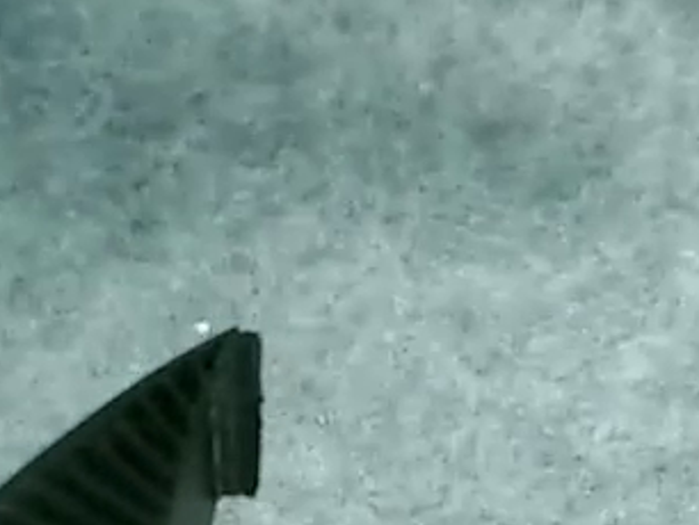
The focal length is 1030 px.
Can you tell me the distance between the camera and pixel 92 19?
0.131m

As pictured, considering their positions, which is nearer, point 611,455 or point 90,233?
point 90,233

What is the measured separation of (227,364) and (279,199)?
0.036m

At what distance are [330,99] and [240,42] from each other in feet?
0.046

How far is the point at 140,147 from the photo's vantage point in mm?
139

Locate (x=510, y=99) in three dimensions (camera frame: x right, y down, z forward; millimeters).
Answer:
(22, -22, 138)

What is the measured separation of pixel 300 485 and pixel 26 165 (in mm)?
66

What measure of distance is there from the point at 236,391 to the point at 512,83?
0.056m

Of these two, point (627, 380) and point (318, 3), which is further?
point (627, 380)

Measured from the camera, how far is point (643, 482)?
0.169m

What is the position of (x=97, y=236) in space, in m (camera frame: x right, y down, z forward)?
(-0.036, -0.004, 0.146)

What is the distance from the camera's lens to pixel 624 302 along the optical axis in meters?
0.153

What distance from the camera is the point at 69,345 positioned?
15.5 centimetres

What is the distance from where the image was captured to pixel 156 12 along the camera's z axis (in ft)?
0.428

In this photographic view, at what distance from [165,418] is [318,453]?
0.201ft

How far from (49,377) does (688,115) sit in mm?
101

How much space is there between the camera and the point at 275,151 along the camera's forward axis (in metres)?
0.140

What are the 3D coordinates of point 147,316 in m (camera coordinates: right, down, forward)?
(-0.030, 0.008, 0.153)

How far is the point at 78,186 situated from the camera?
0.467ft

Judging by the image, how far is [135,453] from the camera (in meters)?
0.102

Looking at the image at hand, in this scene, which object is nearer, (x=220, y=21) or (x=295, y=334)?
(x=220, y=21)
